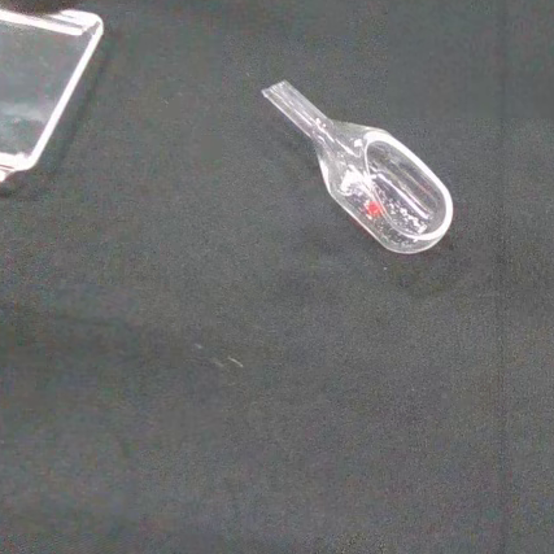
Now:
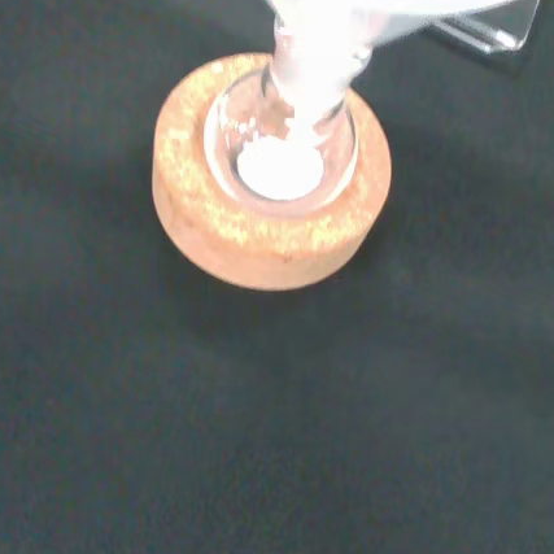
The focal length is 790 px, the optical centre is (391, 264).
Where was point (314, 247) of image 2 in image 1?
out of view
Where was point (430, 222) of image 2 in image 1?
out of view
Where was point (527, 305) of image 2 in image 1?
[22, 474]
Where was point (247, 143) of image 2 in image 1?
out of view
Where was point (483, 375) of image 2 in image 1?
out of view
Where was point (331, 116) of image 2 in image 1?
out of view
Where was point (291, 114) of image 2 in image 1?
out of view
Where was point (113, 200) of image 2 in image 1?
out of view
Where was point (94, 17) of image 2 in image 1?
out of view
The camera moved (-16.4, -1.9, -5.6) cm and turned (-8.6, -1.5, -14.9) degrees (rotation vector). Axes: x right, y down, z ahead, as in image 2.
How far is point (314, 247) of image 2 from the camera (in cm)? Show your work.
Same point in image 1: out of view, so can't triangulate
Depth ≈ 25.2 cm
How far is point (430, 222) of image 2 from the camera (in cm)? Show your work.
Same point in image 1: out of view, so can't triangulate
Depth ≈ 30.5 cm
